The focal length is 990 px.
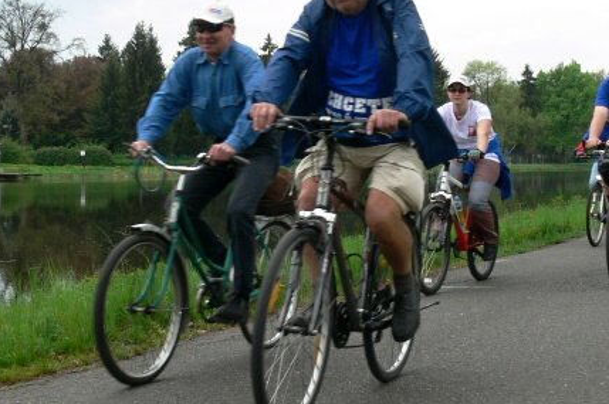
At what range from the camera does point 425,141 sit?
464 centimetres

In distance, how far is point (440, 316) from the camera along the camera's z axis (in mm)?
6883

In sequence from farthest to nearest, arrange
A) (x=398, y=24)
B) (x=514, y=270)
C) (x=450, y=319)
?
(x=514, y=270), (x=450, y=319), (x=398, y=24)

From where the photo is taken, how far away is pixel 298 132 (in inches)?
183

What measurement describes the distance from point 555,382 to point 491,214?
4369 mm

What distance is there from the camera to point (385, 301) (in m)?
4.73

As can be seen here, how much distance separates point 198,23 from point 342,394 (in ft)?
7.26

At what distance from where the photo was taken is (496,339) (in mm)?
5959

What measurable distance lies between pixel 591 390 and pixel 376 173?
143 centimetres

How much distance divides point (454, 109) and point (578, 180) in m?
47.3

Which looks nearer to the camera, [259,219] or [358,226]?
[358,226]

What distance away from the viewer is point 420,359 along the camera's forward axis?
18.0 feet

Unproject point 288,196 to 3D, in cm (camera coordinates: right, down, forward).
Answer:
(-9, -3, 587)

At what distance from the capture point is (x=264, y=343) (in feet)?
12.4

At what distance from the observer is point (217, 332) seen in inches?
256

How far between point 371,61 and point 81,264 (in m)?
10.7

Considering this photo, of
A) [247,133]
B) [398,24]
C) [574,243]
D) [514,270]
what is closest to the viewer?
[398,24]

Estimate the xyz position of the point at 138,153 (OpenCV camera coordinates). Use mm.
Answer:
(-924, -269, 5495)

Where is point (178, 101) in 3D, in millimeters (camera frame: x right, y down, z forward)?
(-750, -599, 5853)

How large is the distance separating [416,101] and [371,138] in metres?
0.48

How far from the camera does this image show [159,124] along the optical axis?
577cm

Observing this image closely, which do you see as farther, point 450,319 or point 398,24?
point 450,319
